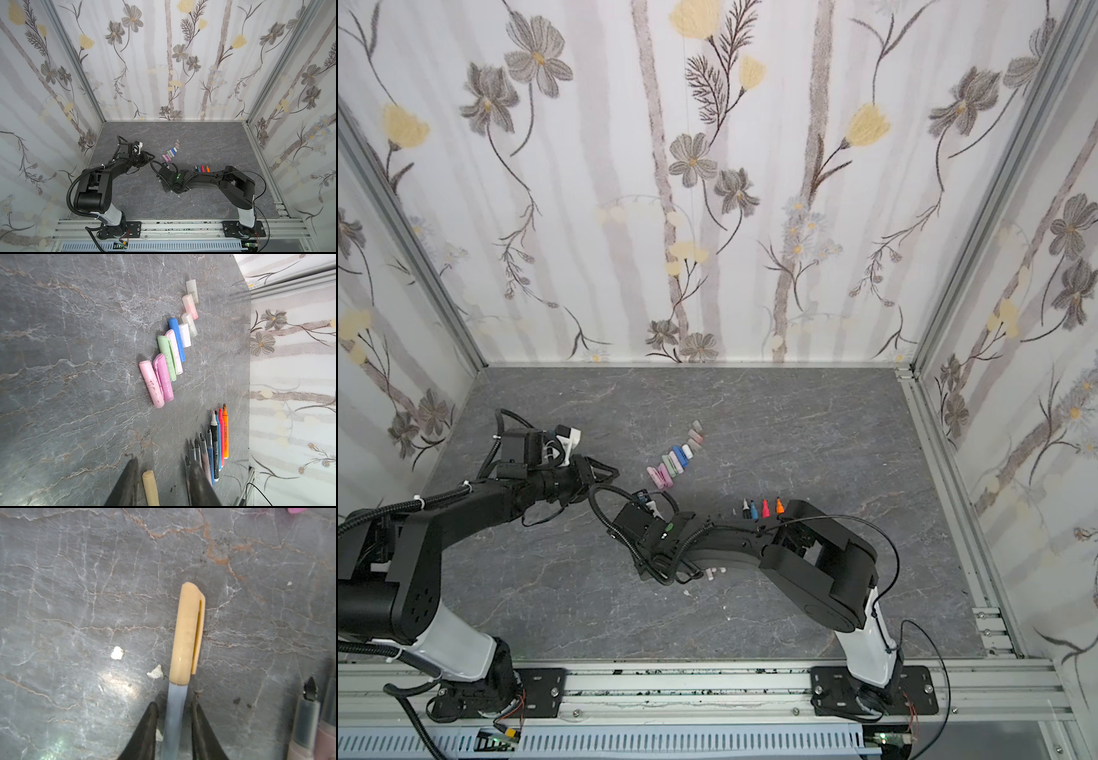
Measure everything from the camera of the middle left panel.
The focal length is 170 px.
Operator: What tool-frame translation puts the tip on the tan cap at (x=150, y=488)? (Unit: cm)
Robot: Left: 1.4 cm; down: 10.4 cm; forward: 4.9 cm.
